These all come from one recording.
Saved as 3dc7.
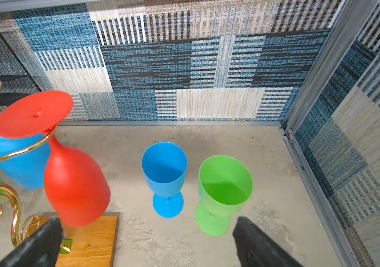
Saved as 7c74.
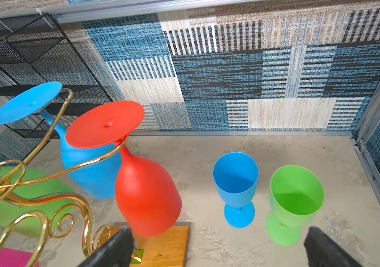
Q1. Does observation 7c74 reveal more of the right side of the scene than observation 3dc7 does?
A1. no

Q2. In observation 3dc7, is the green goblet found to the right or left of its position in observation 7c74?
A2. left

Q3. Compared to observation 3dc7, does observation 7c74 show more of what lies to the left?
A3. yes

